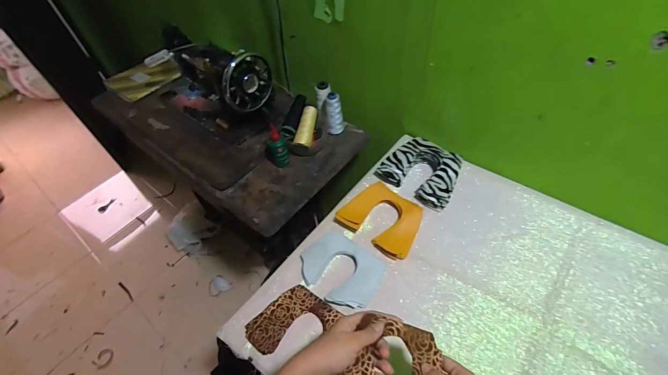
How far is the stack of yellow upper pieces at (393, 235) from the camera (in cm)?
67.3
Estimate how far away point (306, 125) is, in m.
0.812
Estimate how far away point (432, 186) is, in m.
0.708
